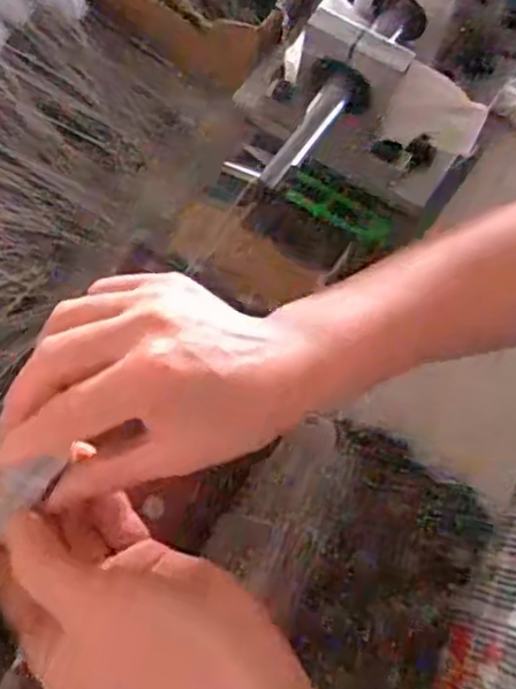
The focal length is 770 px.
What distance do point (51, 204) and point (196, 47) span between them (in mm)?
155

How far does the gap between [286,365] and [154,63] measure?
1.002 feet

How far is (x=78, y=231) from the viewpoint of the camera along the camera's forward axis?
0.523 m

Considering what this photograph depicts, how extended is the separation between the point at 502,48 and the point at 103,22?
282 mm

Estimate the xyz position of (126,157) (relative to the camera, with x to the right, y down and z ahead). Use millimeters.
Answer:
(-98, -138, 543)

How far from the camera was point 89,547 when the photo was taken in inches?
13.97

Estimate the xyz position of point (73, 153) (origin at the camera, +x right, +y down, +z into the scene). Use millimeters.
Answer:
(-132, -136, 521)

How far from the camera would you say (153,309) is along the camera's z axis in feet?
1.031

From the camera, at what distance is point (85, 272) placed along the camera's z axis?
52.4cm

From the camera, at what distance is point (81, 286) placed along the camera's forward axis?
52.0 cm

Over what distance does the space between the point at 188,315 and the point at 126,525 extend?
0.108 metres

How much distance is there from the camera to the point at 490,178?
617mm

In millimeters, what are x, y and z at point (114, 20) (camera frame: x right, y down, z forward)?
(-103, -234, 516)

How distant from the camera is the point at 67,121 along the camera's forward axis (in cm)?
51.7

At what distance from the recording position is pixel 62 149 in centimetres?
51.5

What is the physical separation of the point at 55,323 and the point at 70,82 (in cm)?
26.7

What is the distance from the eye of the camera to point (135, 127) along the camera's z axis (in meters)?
0.543

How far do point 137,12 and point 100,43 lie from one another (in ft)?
0.115
